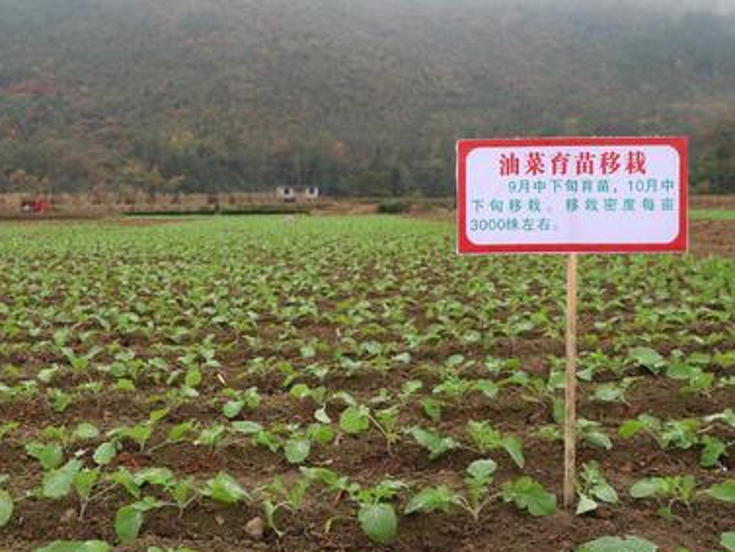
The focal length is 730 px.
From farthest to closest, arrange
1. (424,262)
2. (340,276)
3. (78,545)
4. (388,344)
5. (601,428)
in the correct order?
(424,262) > (340,276) > (388,344) > (601,428) > (78,545)

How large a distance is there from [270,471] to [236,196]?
72.8 metres

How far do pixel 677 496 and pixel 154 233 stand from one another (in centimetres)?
2766

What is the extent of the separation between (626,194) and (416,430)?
5.11 ft

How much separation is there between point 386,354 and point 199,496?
3313mm

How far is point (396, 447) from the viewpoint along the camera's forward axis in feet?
13.5

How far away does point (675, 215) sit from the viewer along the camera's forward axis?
3.43 meters

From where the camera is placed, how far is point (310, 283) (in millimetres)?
11174

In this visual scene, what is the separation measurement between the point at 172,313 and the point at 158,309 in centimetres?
34

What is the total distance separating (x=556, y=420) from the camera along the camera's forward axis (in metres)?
4.60

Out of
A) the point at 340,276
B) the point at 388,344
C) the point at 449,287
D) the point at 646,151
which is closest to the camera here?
the point at 646,151

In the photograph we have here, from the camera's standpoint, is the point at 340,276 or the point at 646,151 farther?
the point at 340,276

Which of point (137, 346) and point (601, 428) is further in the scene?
point (137, 346)

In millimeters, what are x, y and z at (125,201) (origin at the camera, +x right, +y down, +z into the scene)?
(-22044, -6730, 64100)

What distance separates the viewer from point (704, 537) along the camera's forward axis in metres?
3.16

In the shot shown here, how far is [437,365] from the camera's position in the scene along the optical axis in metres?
6.02

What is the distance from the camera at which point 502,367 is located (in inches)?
222

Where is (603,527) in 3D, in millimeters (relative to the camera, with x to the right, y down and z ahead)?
(949, 1026, 3183)

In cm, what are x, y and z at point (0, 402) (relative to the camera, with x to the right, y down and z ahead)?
(-253, 88, 480)

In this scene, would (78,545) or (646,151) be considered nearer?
(78,545)

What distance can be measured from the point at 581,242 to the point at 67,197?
64529mm

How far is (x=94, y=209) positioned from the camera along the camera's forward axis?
53.6m

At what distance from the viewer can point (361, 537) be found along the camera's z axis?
10.2ft
